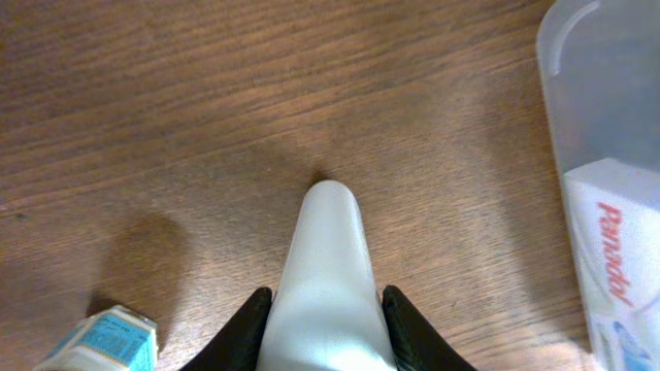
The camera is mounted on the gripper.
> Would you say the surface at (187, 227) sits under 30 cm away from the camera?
Yes
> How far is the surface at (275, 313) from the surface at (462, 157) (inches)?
4.6 in
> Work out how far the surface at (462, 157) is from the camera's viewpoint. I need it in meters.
0.157 m
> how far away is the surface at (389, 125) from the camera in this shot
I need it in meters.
0.151 m
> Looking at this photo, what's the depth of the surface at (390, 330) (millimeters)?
79 mm
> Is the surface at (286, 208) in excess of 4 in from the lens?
Yes
